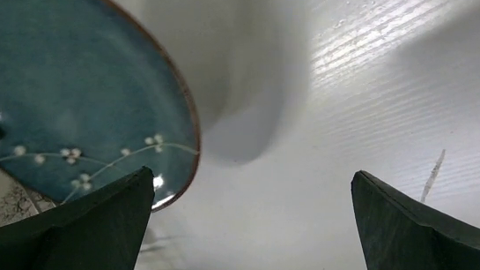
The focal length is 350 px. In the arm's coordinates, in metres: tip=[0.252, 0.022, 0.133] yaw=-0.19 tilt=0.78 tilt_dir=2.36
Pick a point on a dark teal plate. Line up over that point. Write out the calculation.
Dark teal plate: pixel (90, 100)
Going straight down, the gripper lands at: (369, 98)
Gap right in the image ≈ -0.176 m
Gap up in the image ≈ -0.011 m
Image right, in the arm's axes = (cos(yaw), sin(yaw)) = (cos(-0.19), sin(-0.19)) = (0.982, -0.189)
Image up, in the arm's axes = (-sin(yaw), cos(yaw)) = (0.189, 0.982)
Move = gap right × image right + gap up × image up = -0.176 × (0.982, -0.189) + (-0.011) × (0.189, 0.982) = (-0.175, 0.022) m
New position = tip + move = (0.252, 0.022) + (-0.175, 0.022) = (0.077, 0.044) m
Distance to move = √((-0.175)² + 0.022²) = 0.176 m
Lined up already (within 0.02 m)? 0.176 ≥ 0.02, so no
